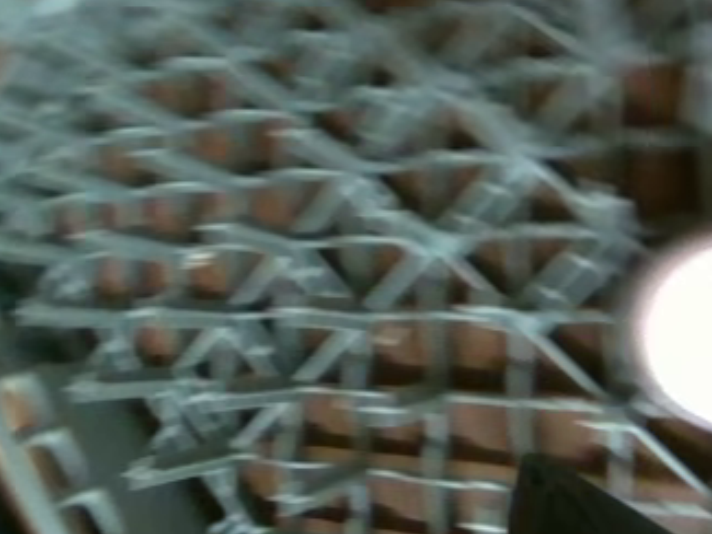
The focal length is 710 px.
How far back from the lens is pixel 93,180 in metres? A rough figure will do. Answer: 0.43
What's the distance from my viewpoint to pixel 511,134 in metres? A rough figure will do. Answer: 0.34
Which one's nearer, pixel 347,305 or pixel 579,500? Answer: pixel 579,500
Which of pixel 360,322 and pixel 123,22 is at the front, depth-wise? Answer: pixel 360,322
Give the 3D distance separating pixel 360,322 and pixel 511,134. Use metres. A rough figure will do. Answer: 0.11
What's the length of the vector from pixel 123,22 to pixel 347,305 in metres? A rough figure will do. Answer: 0.23
